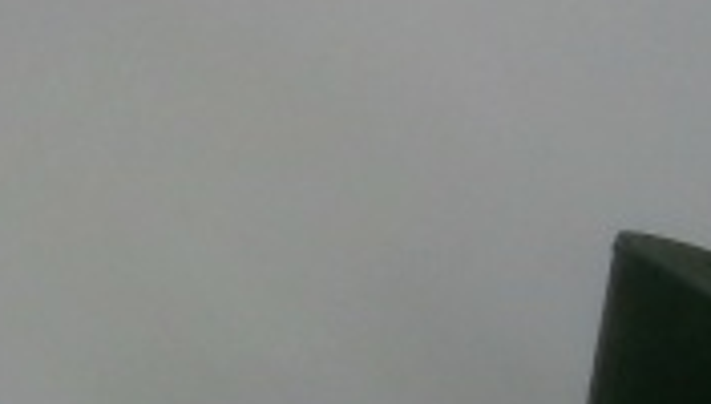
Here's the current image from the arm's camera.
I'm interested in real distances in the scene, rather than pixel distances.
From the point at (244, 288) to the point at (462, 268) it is 6 centimetres.
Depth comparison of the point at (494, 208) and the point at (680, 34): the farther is the point at (680, 34).
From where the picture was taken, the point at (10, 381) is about 19 centimetres away.
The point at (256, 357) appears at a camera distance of 20 centimetres.
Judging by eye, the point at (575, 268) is 24 centimetres from the camera.
